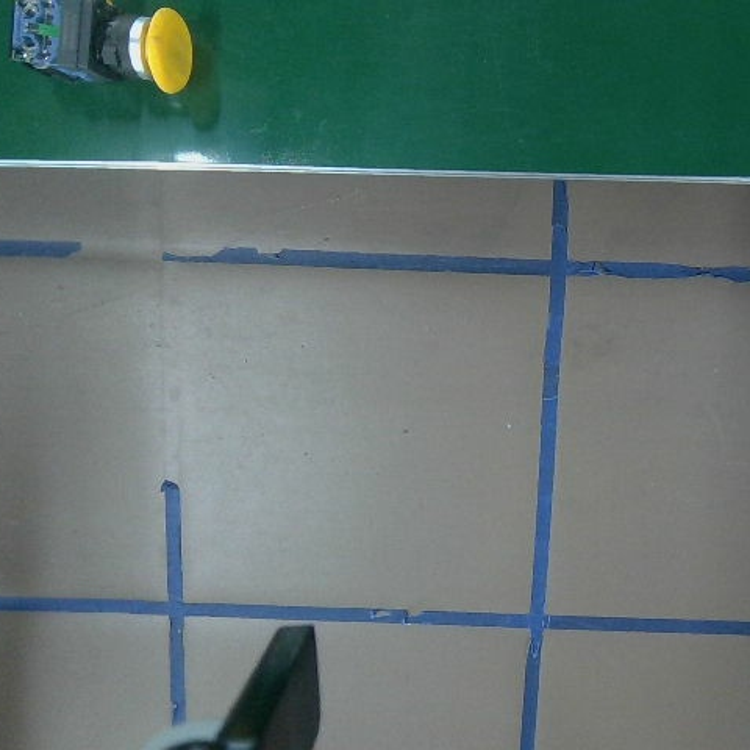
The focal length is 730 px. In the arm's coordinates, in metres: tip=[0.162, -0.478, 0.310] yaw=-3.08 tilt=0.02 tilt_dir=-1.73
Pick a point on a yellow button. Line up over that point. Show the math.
Yellow button: at (169, 39)
Going straight down, the gripper lands at: (497, 421)
Error right in the picture ≈ -0.161 m
Error up in the picture ≈ 0.209 m
Picture right, in the arm's axes = (cos(yaw), sin(yaw)) = (cos(-3.08), sin(-3.08)) = (-0.998, -0.062)
Picture up, in the arm's axes = (-sin(yaw), cos(yaw)) = (0.062, -0.998)
Move = error right × picture right + error up × picture up = -0.161 × (-0.998, -0.062) + 0.209 × (0.062, -0.998) = (0.174, -0.199) m
New position = tip + move = (0.162, -0.478) + (0.174, -0.199) = (0.336, -0.677) m
Length of the move = √(0.174² + (-0.199)²) = 0.264 m
Already lined up (within 0.02 m)? 0.264 ≥ 0.02, so no
